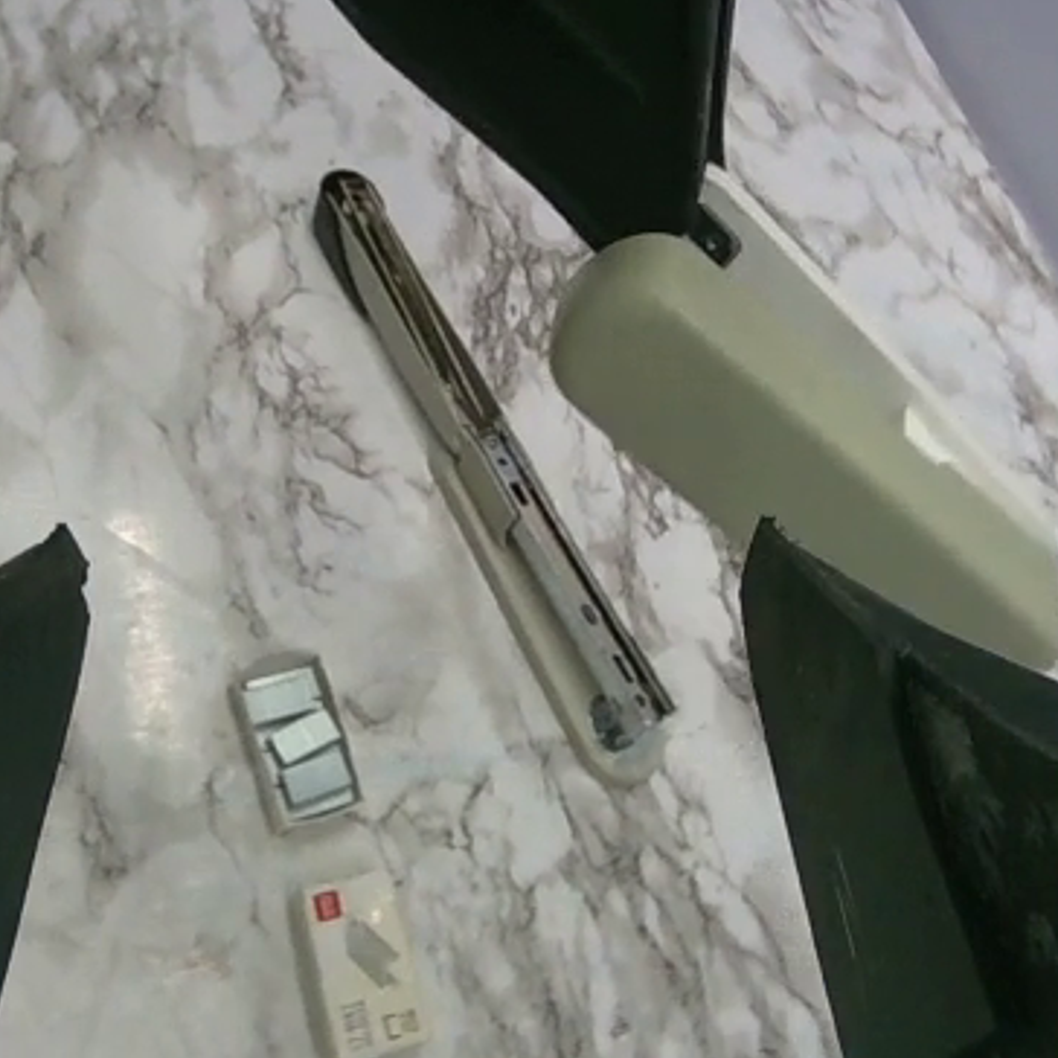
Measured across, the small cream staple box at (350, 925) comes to 3 centimeters.
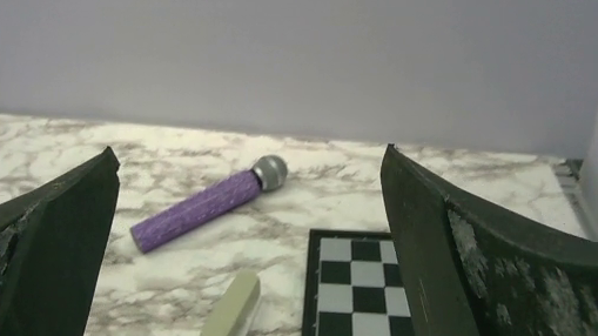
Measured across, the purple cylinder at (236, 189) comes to 4 centimeters.
